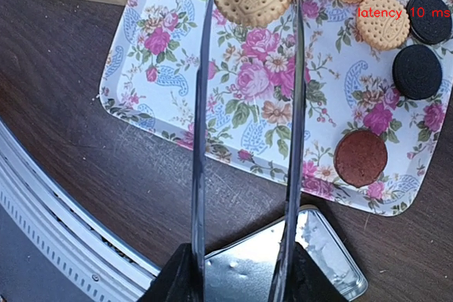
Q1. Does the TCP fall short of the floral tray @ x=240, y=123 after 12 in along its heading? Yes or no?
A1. No

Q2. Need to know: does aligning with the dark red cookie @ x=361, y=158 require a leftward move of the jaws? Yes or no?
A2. No

